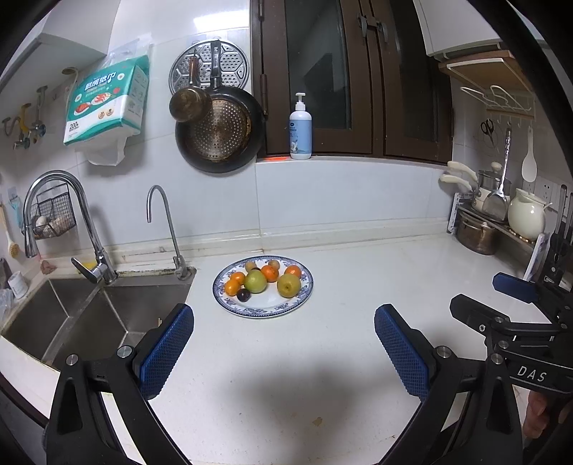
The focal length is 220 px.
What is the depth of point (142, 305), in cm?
53.1
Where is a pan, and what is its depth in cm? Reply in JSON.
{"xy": [221, 142], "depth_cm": 46.4}
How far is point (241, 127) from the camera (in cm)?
45.2
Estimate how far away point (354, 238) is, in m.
0.65
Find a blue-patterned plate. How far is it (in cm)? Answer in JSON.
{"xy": [267, 304], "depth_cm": 42.3}
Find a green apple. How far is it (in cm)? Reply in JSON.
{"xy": [255, 281], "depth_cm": 44.1}
